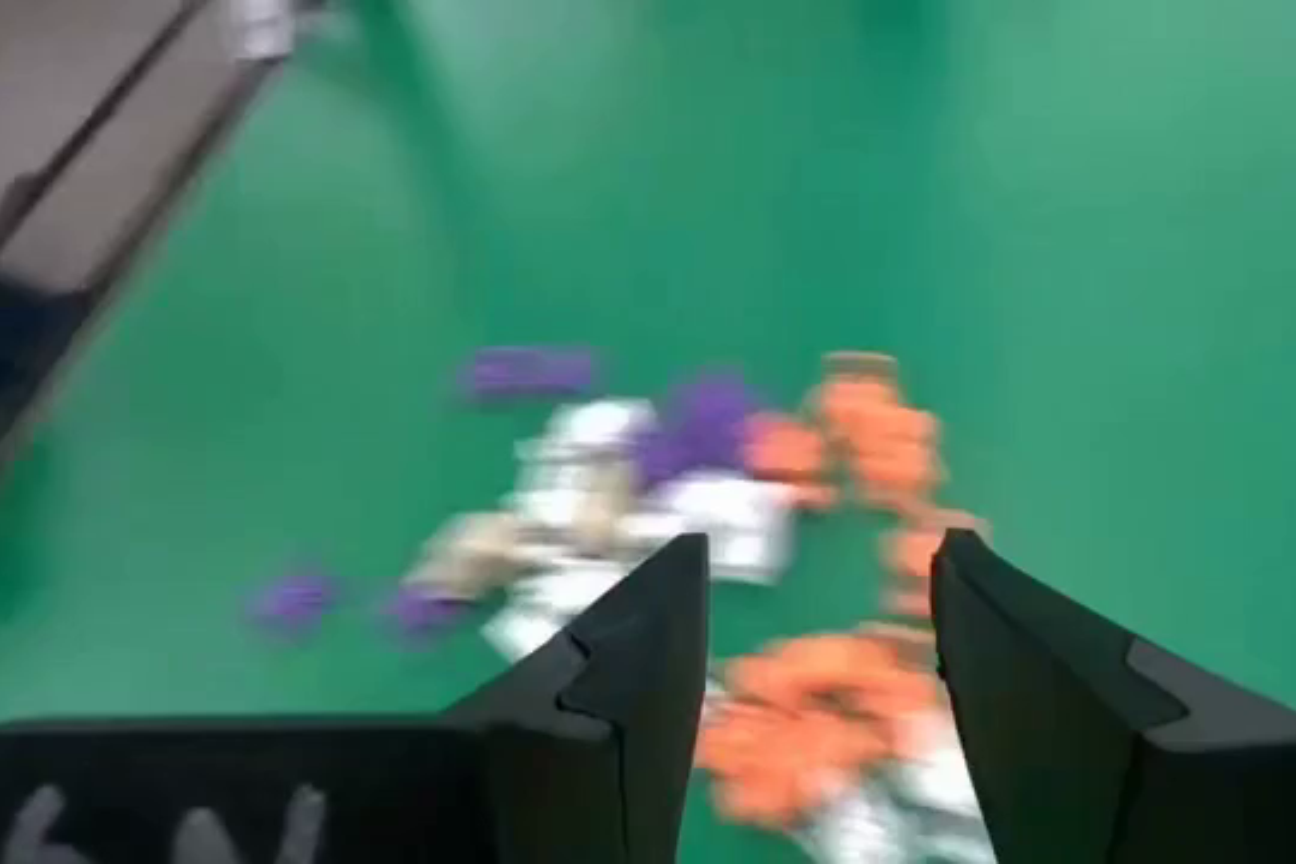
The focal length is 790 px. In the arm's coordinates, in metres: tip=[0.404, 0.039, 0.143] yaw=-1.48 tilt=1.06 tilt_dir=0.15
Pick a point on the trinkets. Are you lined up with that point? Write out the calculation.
Trinkets: at (730, 522)
Where the gripper would land if lowered vertically: (834, 797)
Gap right in the picture ≈ -0.027 m
Gap up in the picture ≈ 0.080 m
Picture right, in the arm's axes = (cos(yaw), sin(yaw)) = (cos(-1.48), sin(-1.48)) = (0.091, -0.996)
Picture up, in the arm's axes = (-sin(yaw), cos(yaw)) = (0.996, 0.091)
Move = gap right * picture right + gap up * picture up = -0.027 * (0.091, -0.996) + 0.080 * (0.996, 0.091) = (0.077, 0.034) m
Target = tip + move = (0.404, 0.039) + (0.077, 0.034) = (0.481, 0.073) m
Distance to move = sqrt(0.077^2 + 0.034^2) = 0.084 m
Lined up (within 0.02 m)? 0.084 >= 0.02, so no
